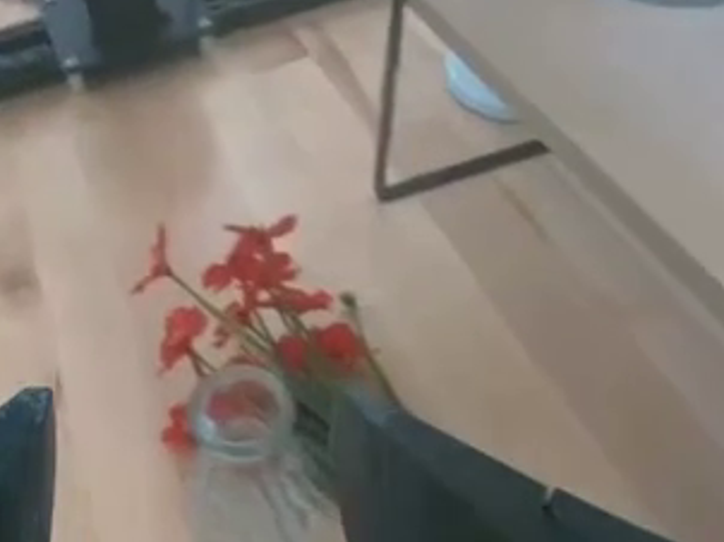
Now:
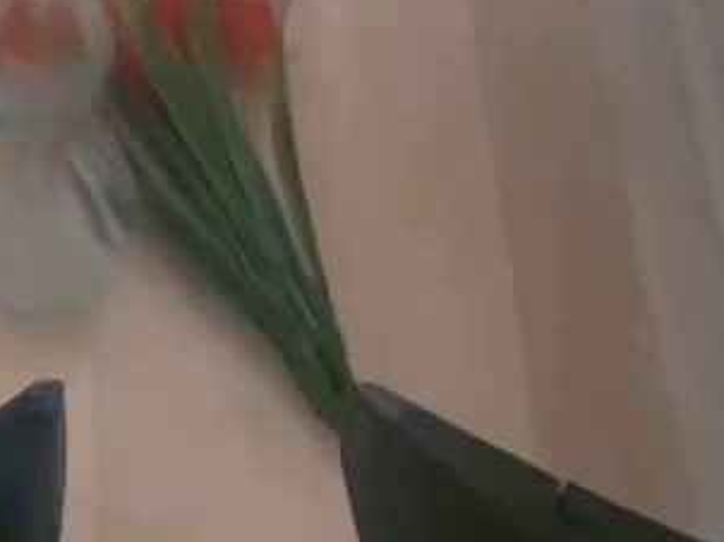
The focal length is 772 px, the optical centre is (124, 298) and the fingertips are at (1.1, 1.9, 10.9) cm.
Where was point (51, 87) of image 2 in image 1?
[270, 429]
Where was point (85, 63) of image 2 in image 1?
[281, 412]
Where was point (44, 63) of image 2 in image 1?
[253, 415]
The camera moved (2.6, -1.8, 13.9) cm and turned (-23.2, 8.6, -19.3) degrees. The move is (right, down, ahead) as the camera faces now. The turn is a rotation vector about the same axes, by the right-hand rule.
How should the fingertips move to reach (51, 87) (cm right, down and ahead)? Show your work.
Same point in image 1: (270, 429)
Lens distortion: small
With the camera's turn undone = (270, 429) rotated by (23.2, -8.6, 19.3) degrees = (155, 139)
Parallax in x = 155 - 51 = 104 px
Pixels from centre = 155 - 124 = 31 px
Depth = (focal length * move right - pixels from centre * move ahead) / parallax = (772 * 2.6 - 31 * 13.9) / 104 = (2007.2 - 430.9) / 104 = 1576.3 / 104 = 15.2 cm
Right of the camera = (x - centre x) * depth / focal length = (51 - 124) * 15.2 / 772 = -1.4 cm
Down from the camera = (y - centre y) * depth / focal length = (87 - 298) * 15.2 / 772 = -4.2 cm
Offset = (right, down, depth) - fingertips = (-1.4, -4.2, 15.2) - (1.1, 1.9, 10.9) = (-2.5, -6.1, 4.3) cm
Between the fingers? no
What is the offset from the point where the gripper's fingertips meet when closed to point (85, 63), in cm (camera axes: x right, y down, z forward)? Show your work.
Same point in image 1: (281, 412)
Lens distortion: small
With the camera's turn undone = (281, 412) rotated by (23.2, -8.6, 19.3) degrees = (172, 127)
Parallax in x = 172 - 85 = 87 px
Pixels from centre = 172 - 124 = 48 px
Depth = (focal length * move right - pixels from centre * move ahead) / parallax = (772 * 2.6 - 48 * 13.9) / 87 = (2007.2 - 667.2) / 87 = 1340 / 87 = 15.4 cm
Right of the camera = (x - centre x) * depth / focal length = (85 - 124) * 15.4 / 772 = -0.8 cm
Down from the camera = (y - centre y) * depth / focal length = (63 - 298) * 15.4 / 772 = -4.7 cm
Offset = (right, down, depth) - fingertips = (-0.8, -4.7, 15.4) - (1.1, 1.9, 10.9) = (-1.9, -6.6, 4.5) cm
Between the fingers? no
